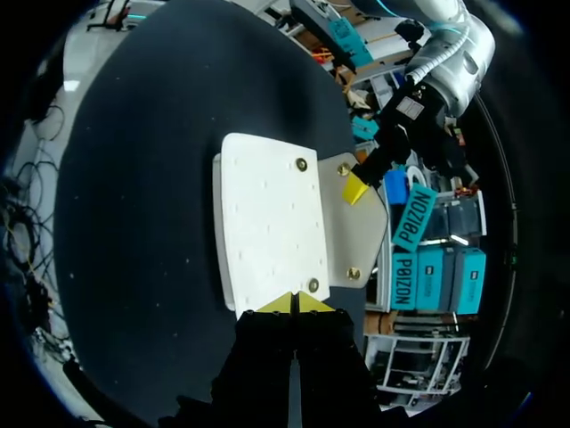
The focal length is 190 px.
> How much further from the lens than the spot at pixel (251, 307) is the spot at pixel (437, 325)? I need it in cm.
160
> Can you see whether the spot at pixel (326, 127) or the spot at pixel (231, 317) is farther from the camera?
spot at pixel (326, 127)
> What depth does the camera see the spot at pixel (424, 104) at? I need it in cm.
15
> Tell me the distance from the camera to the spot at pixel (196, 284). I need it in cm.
18
